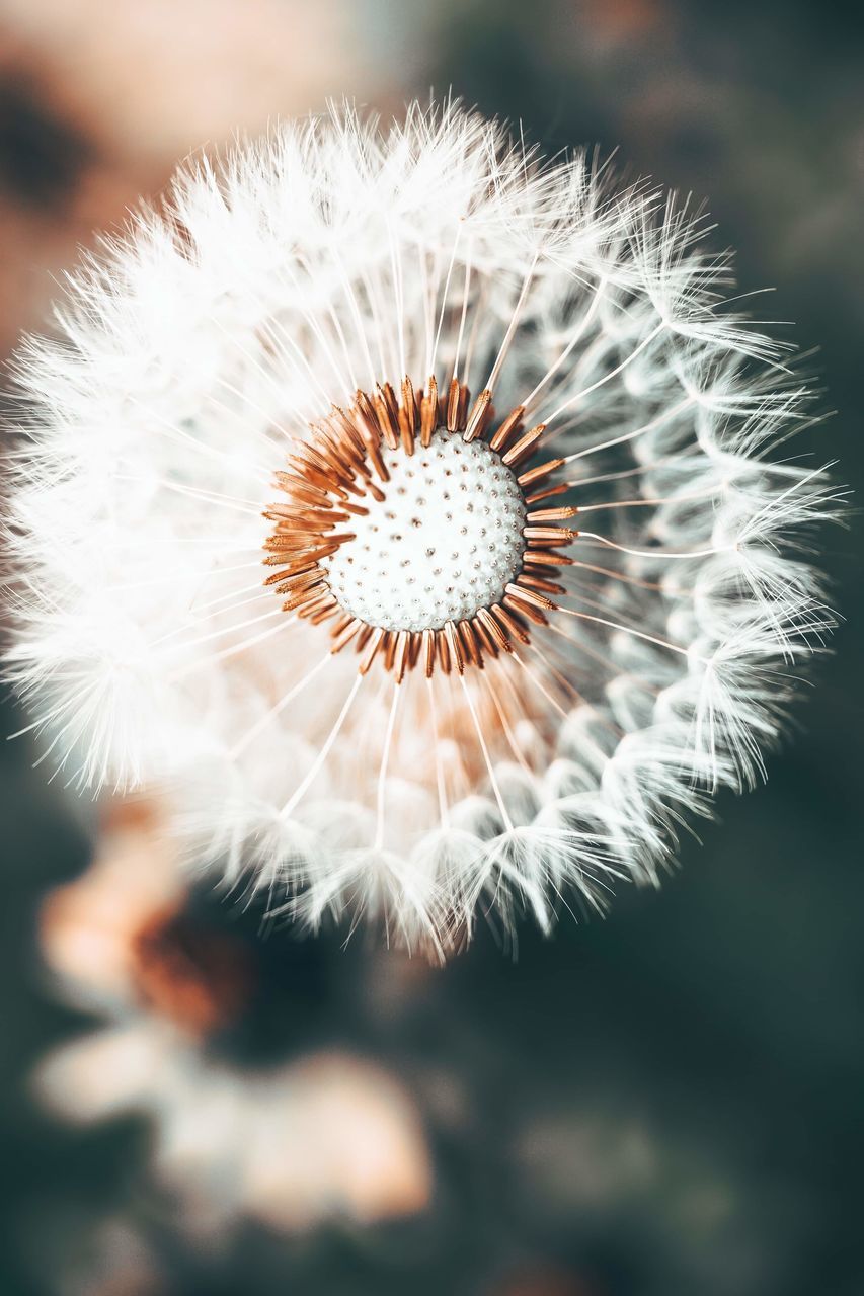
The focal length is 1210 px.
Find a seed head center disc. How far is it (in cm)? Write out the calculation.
Location: (434, 538)
Edge pixels: (361, 619), (501, 463)
Span in pixels = sqrt((501 - 361)**2 + (619 - 463)**2) = 210 px
Actual span ~ 1.1 cm
Depth = focal length * actual span / span in pixels = 1210 * 1.1 / 210 = 6.3 cm
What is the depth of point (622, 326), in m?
0.067
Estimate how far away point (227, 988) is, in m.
0.079
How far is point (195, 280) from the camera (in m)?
0.066
